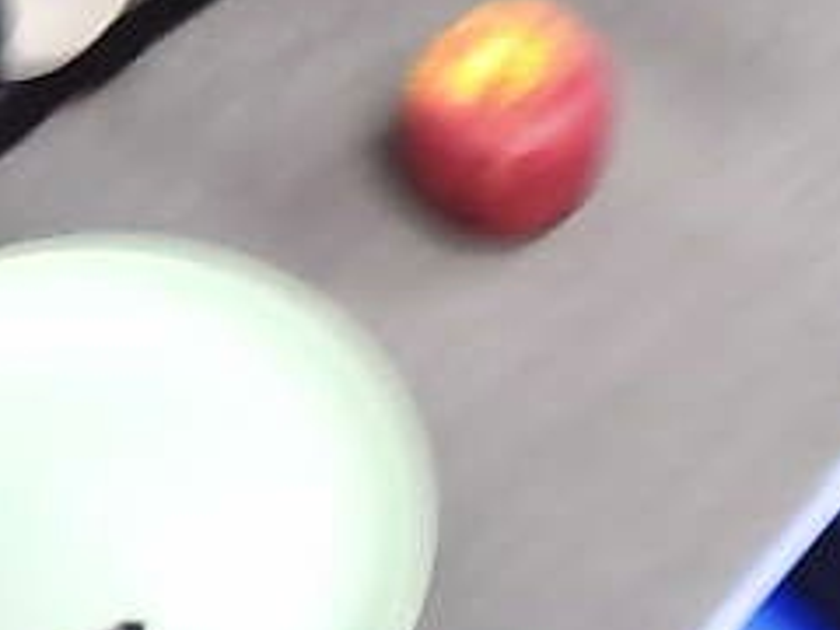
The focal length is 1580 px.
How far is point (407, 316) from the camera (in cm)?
54.1
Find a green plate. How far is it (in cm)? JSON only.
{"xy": [78, 435], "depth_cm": 49.4}
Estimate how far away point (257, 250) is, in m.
0.549
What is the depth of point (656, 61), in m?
0.621
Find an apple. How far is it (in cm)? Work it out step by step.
Position in the image: (505, 99)
Opposite edges: (400, 117), (610, 117)
Apparent size = 610 − 400 = 210 px
Physical size ≈ 7.1 cm
Depth = focal length × physical size ÷ apparent size = 1580 × 7.1 ÷ 210 = 53.4 cm
